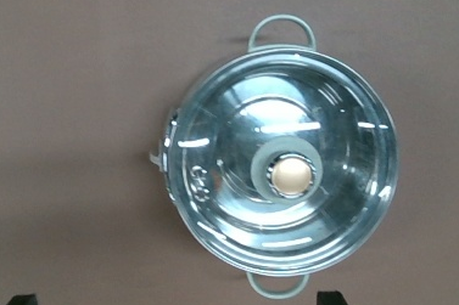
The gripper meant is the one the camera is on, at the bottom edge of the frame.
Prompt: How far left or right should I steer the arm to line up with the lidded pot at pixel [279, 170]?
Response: Laterally, the lidded pot at pixel [279, 170] lies away from the gripper tips by 7.9 centimeters to the right.

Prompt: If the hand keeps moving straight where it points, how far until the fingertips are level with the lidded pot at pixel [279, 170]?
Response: Depth-wise, along the approach, the lidded pot at pixel [279, 170] lies in front of the fingers by 27.9 centimeters.

